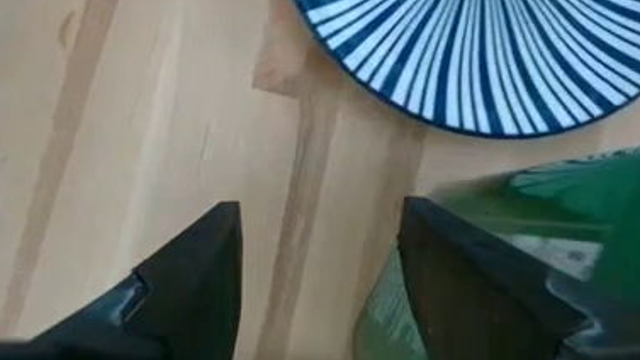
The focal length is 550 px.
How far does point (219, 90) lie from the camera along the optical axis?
26.7 cm

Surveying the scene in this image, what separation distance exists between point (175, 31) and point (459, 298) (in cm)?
22.2

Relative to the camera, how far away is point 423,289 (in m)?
0.097

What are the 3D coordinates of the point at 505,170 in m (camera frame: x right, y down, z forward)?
(0.092, -0.005, 0.287)

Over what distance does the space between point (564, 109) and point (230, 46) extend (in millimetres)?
164

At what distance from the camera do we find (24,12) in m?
0.253

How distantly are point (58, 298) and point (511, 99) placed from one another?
0.766 feet

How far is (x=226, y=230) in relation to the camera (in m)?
0.090

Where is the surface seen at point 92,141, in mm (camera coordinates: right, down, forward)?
(-110, -18, 256)

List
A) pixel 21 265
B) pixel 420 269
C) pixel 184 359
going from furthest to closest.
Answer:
pixel 21 265 > pixel 420 269 > pixel 184 359

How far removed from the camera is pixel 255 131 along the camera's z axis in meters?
0.269

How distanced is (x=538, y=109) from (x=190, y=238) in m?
0.227

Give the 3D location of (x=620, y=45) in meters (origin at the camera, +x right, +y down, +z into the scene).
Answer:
(0.146, -0.066, 0.278)

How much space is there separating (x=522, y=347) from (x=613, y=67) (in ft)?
0.822

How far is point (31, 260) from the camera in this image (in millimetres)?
250

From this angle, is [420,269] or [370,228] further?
[370,228]

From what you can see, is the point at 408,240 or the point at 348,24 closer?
the point at 408,240

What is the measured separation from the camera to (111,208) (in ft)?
0.841

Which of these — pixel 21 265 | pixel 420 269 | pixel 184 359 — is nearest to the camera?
pixel 184 359

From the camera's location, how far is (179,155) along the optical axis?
0.862ft

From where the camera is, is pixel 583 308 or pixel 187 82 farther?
pixel 187 82

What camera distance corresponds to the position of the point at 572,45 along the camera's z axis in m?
0.277

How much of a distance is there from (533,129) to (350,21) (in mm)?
101
